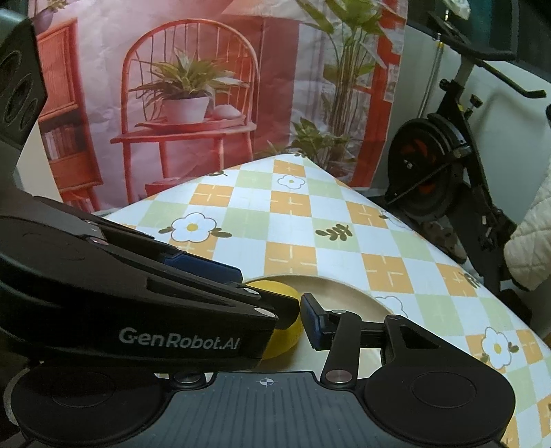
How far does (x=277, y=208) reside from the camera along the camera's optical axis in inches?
13.26

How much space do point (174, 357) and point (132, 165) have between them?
0.840 metres

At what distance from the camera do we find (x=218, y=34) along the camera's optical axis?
52.9 centimetres

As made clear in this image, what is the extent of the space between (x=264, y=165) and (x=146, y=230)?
0.232m

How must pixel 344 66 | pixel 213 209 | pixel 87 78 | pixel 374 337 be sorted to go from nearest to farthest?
pixel 374 337 < pixel 213 209 < pixel 87 78 < pixel 344 66

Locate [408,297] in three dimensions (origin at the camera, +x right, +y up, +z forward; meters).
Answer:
(0.151, -0.059, 0.236)

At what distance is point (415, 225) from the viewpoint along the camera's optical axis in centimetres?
109.2

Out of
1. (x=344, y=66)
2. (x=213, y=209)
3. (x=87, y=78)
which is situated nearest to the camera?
(x=213, y=209)

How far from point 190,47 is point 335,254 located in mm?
668

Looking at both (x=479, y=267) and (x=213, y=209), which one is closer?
(x=213, y=209)

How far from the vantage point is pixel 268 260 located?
26.7 centimetres

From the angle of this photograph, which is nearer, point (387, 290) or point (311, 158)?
point (387, 290)

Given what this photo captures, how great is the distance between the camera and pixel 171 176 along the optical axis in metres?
0.802

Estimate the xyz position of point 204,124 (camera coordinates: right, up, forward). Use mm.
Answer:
(-184, 356, 713)

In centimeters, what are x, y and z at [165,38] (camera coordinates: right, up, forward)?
(-27.0, 55.4, 49.9)

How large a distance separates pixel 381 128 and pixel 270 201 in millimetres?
724

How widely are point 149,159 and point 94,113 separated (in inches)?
9.75

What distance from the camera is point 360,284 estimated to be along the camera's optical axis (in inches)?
9.79

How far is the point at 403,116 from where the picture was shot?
3.589 feet

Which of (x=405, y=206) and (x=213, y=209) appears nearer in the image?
(x=213, y=209)

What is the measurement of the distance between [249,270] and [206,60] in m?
0.641

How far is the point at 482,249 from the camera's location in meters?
0.679

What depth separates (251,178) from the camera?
392 millimetres
